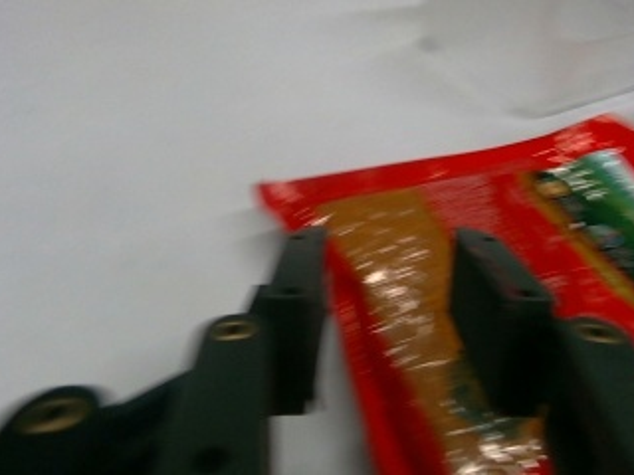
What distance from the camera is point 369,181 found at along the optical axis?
0.195m

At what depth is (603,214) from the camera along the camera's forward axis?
0.642ft

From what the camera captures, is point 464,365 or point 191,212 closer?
point 464,365

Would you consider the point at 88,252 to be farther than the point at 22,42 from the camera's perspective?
No

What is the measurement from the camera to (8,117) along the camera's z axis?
0.761 ft

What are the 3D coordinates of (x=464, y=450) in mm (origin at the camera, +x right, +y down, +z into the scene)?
(42, 60, 118)

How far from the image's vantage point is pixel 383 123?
23.7 cm

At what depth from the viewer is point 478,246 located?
0.091m

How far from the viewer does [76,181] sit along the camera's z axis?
0.203 m

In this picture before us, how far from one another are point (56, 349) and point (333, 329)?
9.4cm

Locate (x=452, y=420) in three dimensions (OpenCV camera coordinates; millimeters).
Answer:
(39, 53, 121)

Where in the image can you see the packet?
[563, 226]

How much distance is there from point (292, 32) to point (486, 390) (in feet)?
0.927

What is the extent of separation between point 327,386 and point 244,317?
8.2 cm

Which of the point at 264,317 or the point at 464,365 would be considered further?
the point at 464,365

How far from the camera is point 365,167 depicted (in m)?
0.213

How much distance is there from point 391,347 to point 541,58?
8.24 inches

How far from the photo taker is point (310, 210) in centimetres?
18.2
